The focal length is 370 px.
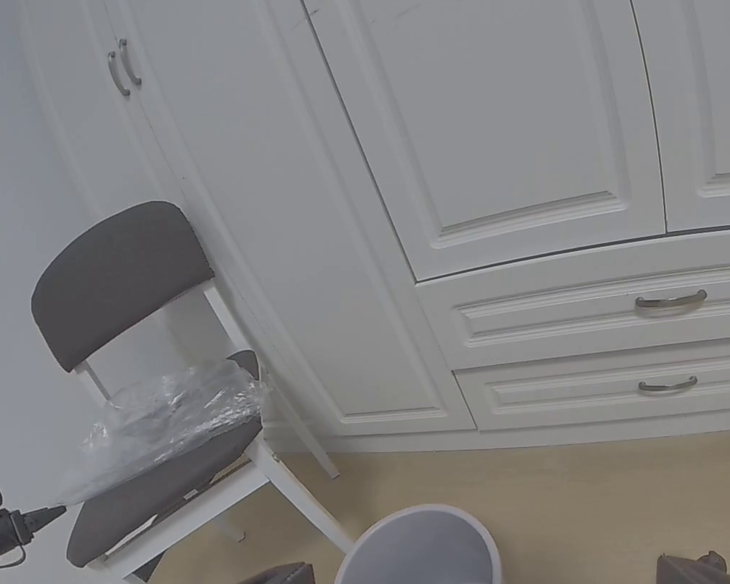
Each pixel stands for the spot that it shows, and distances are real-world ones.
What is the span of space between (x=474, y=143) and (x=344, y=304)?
1.217 feet

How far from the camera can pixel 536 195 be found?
0.481 metres

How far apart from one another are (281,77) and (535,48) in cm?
36.4

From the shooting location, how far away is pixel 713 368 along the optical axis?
43.6 cm

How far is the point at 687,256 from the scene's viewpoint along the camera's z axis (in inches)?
15.35

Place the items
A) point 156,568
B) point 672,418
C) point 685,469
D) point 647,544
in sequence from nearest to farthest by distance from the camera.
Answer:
point 647,544
point 685,469
point 672,418
point 156,568

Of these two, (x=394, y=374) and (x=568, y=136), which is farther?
(x=394, y=374)

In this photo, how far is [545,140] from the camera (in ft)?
1.459

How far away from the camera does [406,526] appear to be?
0.456 m

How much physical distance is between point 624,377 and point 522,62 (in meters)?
0.522

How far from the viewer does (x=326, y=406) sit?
0.908 m

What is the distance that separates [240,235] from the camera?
0.750m

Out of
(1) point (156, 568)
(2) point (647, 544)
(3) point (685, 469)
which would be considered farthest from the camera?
(1) point (156, 568)

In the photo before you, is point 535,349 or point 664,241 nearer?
point 664,241

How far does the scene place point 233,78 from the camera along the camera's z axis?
599 millimetres

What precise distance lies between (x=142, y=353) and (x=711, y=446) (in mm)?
1559

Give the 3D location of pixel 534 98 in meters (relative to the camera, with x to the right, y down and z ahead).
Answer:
(0.197, -0.257, 0.429)

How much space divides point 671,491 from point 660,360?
0.836ft

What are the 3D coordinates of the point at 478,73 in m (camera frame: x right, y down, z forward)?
(0.127, -0.288, 0.447)

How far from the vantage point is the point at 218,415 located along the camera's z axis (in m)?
0.484

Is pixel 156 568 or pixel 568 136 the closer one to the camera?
pixel 568 136

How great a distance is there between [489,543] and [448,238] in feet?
1.431

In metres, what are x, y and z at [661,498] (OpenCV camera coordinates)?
(0.514, 0.353, 0.445)
